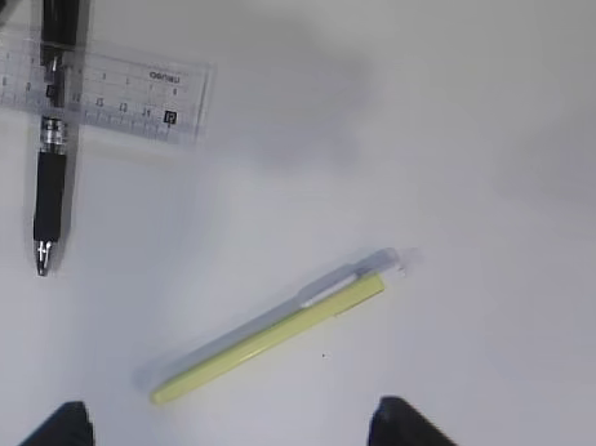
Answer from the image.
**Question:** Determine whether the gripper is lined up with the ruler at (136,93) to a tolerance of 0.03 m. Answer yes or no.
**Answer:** No

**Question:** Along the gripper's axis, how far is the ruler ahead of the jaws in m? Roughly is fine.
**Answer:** 0.18 m

